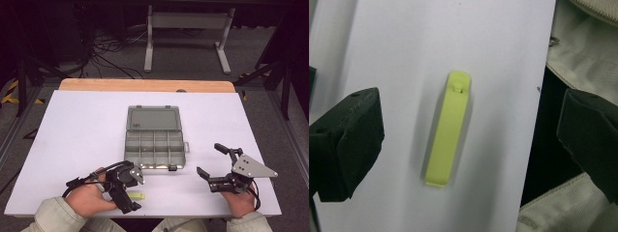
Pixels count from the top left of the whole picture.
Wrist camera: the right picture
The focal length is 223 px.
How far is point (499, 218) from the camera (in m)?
0.135
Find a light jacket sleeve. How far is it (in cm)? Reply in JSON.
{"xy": [606, 48], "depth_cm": 18.5}
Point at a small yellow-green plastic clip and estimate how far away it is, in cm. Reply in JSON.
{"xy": [448, 135], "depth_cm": 12.6}
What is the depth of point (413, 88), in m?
0.134
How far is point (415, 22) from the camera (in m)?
0.136
